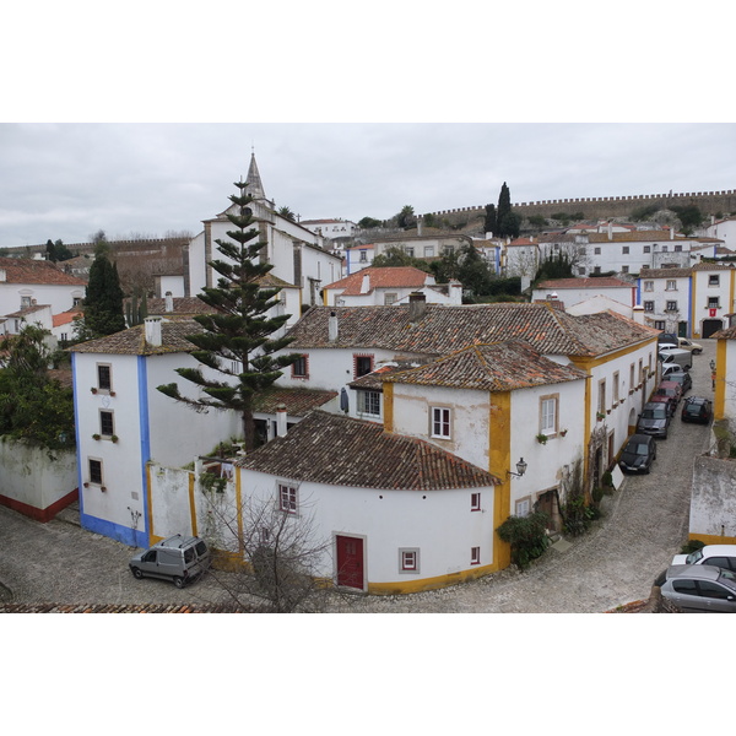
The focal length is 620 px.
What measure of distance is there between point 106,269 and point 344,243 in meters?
42.1

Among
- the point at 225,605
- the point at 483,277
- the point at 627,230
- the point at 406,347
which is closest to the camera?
the point at 225,605

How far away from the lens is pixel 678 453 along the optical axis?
2280 cm

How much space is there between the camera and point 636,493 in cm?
2008

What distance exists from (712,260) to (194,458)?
154 feet

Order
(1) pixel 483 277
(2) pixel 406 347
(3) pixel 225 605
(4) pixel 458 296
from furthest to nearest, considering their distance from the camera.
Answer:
(1) pixel 483 277
(4) pixel 458 296
(2) pixel 406 347
(3) pixel 225 605

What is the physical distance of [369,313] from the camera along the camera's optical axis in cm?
2662

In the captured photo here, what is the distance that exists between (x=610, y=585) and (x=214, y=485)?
447 inches

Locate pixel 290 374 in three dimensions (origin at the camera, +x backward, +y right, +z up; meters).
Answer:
(-26.08, -3.30, -0.29)

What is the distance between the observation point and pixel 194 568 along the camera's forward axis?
58.8 feet

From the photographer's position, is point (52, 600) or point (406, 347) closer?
point (52, 600)

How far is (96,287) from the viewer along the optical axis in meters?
38.3

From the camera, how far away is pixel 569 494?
18141 millimetres

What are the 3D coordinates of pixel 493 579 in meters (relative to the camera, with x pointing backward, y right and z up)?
(-15.56, 3.18, -5.35)

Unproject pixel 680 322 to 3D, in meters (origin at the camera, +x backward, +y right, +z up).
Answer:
(-46.53, 23.58, 3.47)

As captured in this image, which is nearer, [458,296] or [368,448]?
[368,448]

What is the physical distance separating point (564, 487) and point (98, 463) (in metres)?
16.1

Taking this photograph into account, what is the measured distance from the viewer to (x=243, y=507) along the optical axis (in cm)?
1773

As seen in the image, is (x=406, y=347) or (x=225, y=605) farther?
(x=406, y=347)

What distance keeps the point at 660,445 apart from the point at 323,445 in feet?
46.0

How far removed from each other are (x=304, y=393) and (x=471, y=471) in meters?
11.0

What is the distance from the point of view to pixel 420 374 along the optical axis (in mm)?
17078

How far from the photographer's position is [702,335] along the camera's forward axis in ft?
151
